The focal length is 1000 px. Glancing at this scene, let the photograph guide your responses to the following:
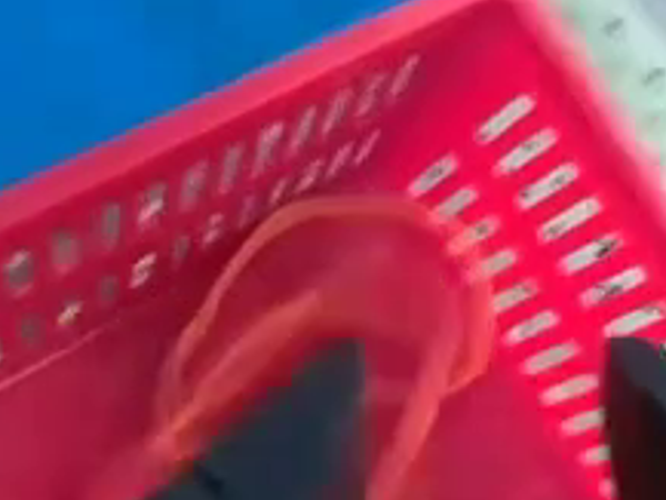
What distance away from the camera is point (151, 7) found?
0.681 feet

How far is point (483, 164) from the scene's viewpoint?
178 millimetres

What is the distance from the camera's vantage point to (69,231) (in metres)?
0.136

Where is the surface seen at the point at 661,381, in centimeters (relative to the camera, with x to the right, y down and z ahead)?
(3.0, 1.2, 9.0)

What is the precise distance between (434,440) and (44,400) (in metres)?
0.072

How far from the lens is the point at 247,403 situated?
0.605 feet

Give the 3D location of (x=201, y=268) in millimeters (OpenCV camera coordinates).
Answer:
(-24, 3, 188)

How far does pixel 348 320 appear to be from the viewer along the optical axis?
0.191 meters

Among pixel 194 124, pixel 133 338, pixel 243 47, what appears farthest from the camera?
pixel 243 47

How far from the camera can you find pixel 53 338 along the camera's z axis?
0.172 m

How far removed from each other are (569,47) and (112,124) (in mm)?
91

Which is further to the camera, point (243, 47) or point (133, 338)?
point (243, 47)

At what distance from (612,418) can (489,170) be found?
8.5 cm

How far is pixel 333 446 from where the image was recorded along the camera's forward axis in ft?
0.258

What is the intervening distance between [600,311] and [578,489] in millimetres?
42

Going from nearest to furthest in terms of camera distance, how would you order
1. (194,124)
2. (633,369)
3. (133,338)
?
(633,369), (194,124), (133,338)

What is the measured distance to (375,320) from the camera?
0.192 metres

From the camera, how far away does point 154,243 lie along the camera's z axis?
162mm

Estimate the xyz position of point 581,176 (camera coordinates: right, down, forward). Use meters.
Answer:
(0.042, -0.012, 0.163)

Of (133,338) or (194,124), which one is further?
(133,338)

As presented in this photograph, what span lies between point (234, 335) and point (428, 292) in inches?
1.48

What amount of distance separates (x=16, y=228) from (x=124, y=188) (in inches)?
0.61

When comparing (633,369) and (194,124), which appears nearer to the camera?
(633,369)
